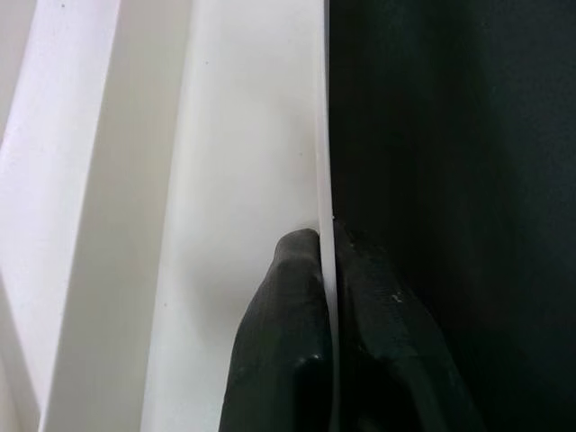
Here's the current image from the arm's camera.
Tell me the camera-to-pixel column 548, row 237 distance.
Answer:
It's about 3.4 inches away.
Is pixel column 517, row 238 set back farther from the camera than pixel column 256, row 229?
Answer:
No.
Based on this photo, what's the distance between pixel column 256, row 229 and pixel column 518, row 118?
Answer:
I'd say 3.1 inches.
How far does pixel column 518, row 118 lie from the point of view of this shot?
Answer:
The camera is 3.8 inches from pixel column 518, row 118.
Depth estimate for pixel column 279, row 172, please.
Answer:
That's 4.6 inches.
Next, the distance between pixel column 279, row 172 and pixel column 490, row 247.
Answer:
Close to 2.4 inches.
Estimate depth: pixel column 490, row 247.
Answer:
Roughly 3.5 inches from the viewpoint.
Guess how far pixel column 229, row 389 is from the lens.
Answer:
2.3 inches or so.
